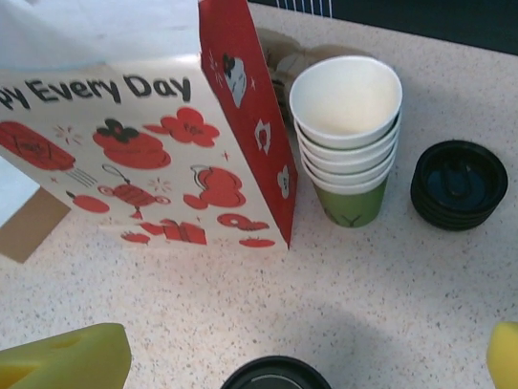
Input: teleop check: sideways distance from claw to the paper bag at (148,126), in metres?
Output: Left: 0.109 metres.
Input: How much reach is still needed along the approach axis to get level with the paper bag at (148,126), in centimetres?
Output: 18.8 centimetres.
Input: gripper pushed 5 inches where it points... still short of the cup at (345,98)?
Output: Yes.
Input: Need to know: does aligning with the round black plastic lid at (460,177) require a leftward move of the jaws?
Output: No.
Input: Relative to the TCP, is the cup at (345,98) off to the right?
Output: Yes.
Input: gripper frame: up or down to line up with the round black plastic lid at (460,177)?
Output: Down.
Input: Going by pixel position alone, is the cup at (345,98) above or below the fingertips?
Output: Above.
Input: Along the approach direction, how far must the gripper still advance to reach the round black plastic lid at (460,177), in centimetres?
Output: 29.9 centimetres.
